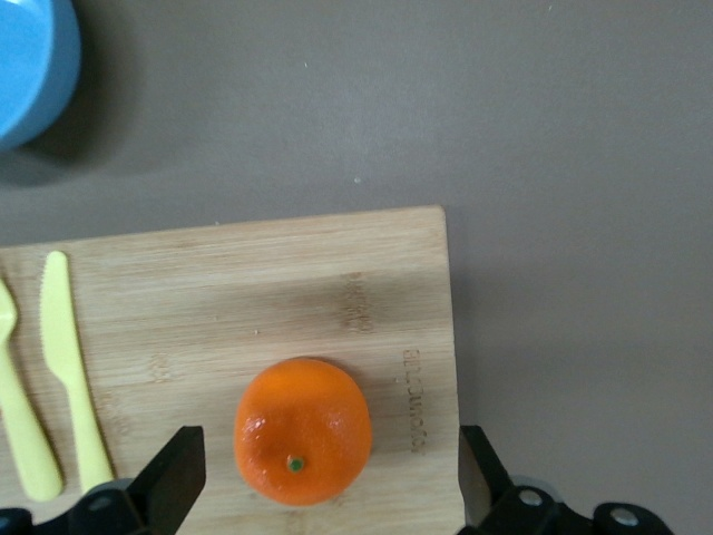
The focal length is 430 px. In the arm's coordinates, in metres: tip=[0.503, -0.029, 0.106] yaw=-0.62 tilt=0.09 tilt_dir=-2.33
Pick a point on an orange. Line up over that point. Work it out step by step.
Orange: at (303, 424)
Spot straight below the gripper: (345, 347)
Offset right in the picture ≈ -0.018 m
Offset up in the picture ≈ -0.021 m
Picture right, in the arm's axes = (cos(yaw), sin(yaw)) = (cos(-0.62), sin(-0.62)) = (0.814, -0.581)
Picture up, in the arm's axes = (-sin(yaw), cos(yaw)) = (0.581, 0.814)
Move = offset right * picture right + offset up * picture up = -0.018 * (0.814, -0.581) + (-0.021) * (0.581, 0.814) = (-0.027, -0.007) m
New position = tip + move = (0.503, -0.029) + (-0.027, -0.007) = (0.476, -0.036) m
Distance to move = sqrt((-0.027)^2 + (-0.007)^2) = 0.028 m
Lined up before the move (within 0.02 m)? 0.028 >= 0.02, so no
